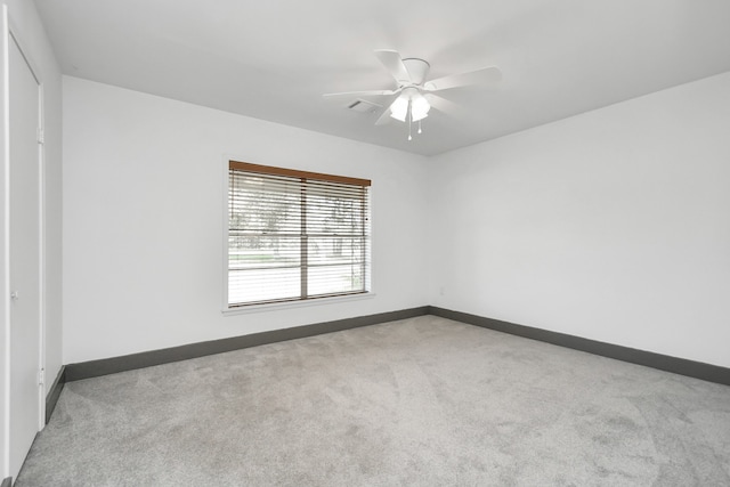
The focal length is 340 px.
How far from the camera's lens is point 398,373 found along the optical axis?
10.1ft

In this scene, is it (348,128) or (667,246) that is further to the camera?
(348,128)

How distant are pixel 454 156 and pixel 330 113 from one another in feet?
7.54

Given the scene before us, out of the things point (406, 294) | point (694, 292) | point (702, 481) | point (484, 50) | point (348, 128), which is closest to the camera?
point (702, 481)

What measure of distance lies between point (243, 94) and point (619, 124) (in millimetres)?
3802

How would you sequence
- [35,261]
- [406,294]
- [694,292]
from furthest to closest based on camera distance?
[406,294]
[694,292]
[35,261]

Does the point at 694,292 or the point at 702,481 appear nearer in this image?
the point at 702,481

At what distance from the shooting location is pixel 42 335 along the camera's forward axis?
7.04 ft

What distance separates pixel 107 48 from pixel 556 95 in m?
3.83

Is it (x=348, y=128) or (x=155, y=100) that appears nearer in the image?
(x=155, y=100)

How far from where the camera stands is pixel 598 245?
364cm

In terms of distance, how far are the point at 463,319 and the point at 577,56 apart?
3.52 meters

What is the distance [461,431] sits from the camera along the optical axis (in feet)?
7.03

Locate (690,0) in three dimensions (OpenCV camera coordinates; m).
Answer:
(1.92, -1.44, 1.99)

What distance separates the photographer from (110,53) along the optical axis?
255 centimetres

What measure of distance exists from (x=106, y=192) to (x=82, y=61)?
1.05 metres

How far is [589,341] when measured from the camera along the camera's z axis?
367 centimetres

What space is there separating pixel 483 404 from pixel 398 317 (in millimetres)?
2648

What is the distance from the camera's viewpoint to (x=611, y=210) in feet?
11.6

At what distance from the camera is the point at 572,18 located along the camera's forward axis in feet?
7.06

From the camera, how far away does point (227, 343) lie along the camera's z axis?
143 inches

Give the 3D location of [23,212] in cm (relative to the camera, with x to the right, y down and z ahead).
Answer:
(-187, -17, 184)

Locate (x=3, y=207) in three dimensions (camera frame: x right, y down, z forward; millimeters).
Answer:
(-1666, -168, 1553)
